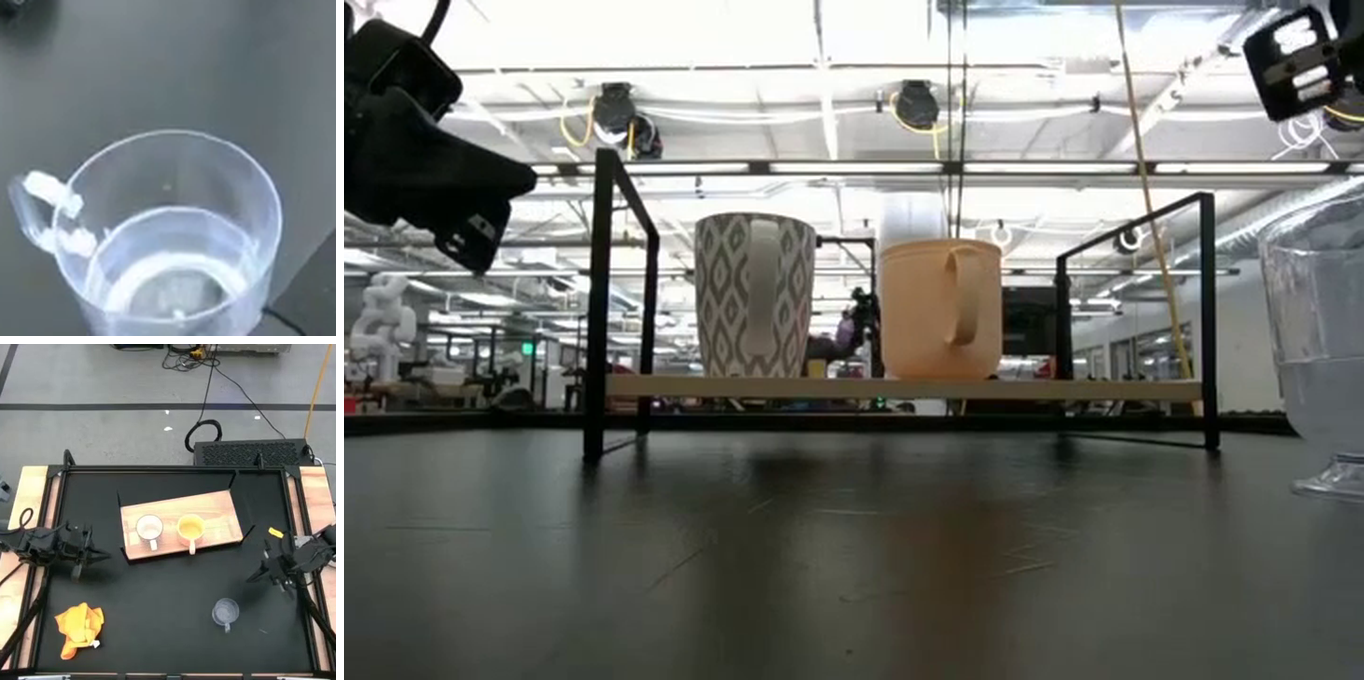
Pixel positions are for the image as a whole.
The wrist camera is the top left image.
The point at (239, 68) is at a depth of 37.2 cm.
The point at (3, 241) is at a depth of 31.7 cm.
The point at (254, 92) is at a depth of 36.2 cm.
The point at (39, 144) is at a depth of 34.9 cm.
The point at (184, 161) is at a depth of 24.2 cm.
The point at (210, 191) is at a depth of 24.5 cm.
